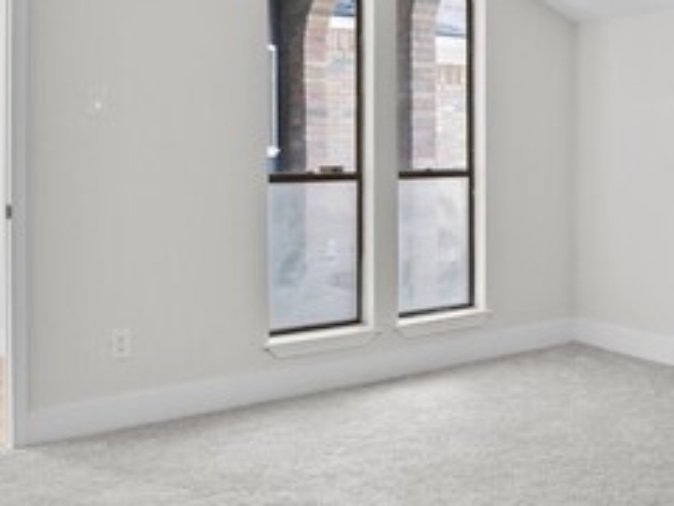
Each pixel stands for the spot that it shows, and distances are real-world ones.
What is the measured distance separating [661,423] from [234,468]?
183 cm

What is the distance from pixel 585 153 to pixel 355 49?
63.4 inches

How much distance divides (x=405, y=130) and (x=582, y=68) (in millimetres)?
1144

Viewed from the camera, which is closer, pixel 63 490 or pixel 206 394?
pixel 63 490

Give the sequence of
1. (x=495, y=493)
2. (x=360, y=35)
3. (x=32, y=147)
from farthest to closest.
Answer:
1. (x=360, y=35)
2. (x=32, y=147)
3. (x=495, y=493)

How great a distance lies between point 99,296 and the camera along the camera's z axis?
4.27 metres

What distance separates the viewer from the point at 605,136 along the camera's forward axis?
5689mm

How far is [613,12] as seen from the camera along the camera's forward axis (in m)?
5.53

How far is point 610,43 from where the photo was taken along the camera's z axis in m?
5.62

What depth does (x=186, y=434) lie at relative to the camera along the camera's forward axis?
4201 mm

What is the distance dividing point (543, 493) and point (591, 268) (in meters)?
2.62

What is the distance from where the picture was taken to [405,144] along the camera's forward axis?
553 centimetres

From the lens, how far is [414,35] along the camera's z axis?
5509 mm

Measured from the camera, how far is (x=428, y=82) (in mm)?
5580

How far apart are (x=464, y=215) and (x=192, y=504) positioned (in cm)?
276

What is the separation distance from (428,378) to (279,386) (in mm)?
812

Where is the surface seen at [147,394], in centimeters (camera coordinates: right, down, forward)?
(-80, 61, 439)

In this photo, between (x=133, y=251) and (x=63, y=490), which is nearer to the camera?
(x=63, y=490)

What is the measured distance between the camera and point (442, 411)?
448cm

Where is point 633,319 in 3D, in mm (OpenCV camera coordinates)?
(1664, 370, 5577)

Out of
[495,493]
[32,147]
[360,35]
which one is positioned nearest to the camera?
[495,493]

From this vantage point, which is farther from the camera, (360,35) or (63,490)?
(360,35)

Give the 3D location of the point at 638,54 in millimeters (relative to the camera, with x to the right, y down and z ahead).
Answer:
(1649, -1077, 5452)
